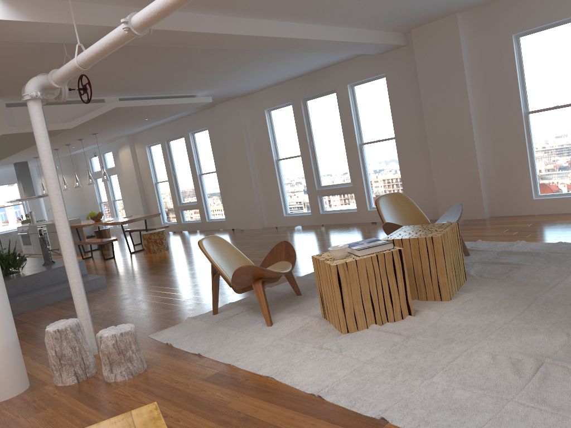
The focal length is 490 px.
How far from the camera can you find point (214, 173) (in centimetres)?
1133

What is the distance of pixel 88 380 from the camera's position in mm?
3546

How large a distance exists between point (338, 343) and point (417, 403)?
3.12ft

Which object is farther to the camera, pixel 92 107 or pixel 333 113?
pixel 333 113

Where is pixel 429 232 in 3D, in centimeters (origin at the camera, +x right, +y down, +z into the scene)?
(116, 15, 398)

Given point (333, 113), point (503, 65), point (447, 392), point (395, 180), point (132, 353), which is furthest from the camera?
point (333, 113)

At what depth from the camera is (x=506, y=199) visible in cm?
675

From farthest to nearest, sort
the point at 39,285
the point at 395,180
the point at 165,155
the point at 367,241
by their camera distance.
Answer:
the point at 165,155 > the point at 395,180 > the point at 39,285 > the point at 367,241

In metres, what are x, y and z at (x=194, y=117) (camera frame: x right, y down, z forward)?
(-2.08, -2.21, 11.30)

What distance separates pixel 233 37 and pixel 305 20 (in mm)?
994

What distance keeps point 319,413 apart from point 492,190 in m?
5.28

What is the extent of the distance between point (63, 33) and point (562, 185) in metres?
5.90

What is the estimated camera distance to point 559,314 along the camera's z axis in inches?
125

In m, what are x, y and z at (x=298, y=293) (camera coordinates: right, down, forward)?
(0.12, 0.76, 4.68)

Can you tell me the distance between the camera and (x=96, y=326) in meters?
4.97

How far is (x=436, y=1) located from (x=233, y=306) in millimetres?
4209

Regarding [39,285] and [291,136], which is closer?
[39,285]

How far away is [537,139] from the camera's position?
6.39 meters

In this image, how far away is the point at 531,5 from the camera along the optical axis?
19.9 feet

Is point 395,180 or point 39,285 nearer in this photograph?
point 39,285

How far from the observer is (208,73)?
23.1 feet

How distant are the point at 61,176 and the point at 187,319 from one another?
13179mm

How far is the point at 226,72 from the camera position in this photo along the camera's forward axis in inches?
285
